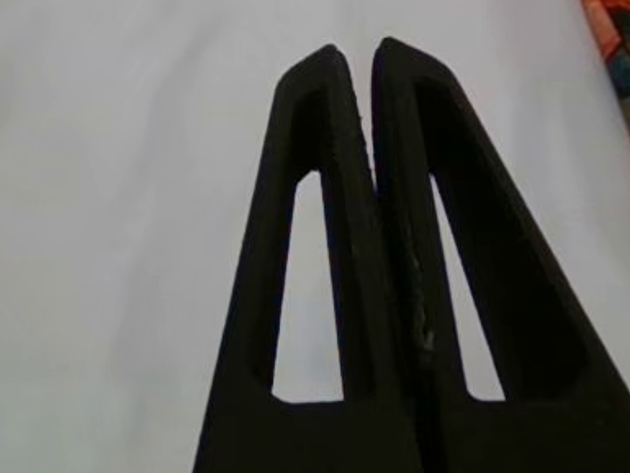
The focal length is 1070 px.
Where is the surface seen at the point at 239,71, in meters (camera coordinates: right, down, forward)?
(-0.028, -0.061, 0.381)

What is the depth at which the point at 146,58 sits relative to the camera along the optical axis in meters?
0.382

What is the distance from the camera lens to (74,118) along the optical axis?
0.371 m

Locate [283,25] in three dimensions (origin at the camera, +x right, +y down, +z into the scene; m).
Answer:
(-0.012, -0.079, 0.389)

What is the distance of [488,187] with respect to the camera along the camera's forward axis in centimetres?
11.0

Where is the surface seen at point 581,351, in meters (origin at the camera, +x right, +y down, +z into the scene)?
(0.022, 0.009, 0.092)

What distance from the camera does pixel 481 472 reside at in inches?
3.22

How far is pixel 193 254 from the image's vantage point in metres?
0.355

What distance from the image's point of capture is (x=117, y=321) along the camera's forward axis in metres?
0.346

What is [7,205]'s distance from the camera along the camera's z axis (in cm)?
35.8

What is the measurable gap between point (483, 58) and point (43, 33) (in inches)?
6.37

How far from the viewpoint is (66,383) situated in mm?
339

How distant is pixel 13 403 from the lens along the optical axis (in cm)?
33.6
